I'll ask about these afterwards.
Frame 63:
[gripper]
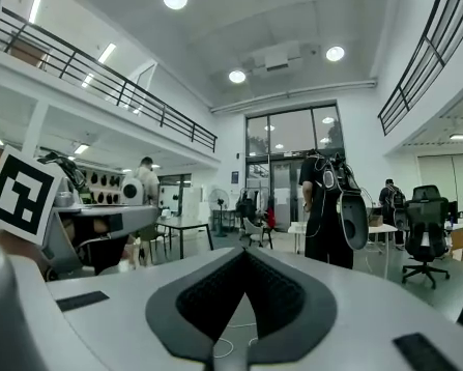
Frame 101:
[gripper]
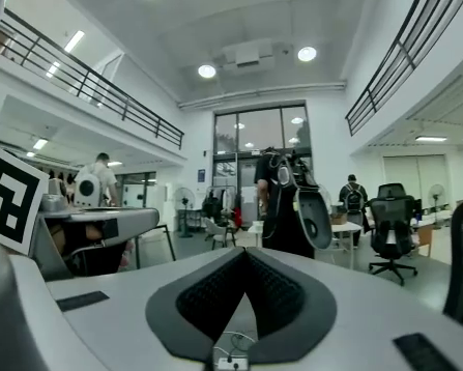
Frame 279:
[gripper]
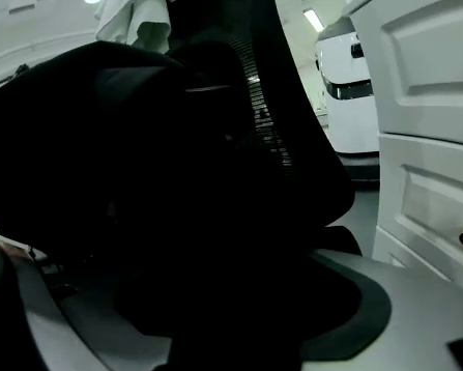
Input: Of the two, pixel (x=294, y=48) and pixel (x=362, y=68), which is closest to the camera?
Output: pixel (x=362, y=68)
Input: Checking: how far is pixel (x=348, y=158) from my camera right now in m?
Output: 0.84
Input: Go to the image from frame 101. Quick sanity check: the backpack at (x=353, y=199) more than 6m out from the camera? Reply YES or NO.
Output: NO
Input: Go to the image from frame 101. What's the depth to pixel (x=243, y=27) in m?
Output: 3.15
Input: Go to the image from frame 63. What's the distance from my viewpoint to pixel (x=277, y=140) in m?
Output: 5.34
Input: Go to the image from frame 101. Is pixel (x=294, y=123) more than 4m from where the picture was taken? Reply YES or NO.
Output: YES
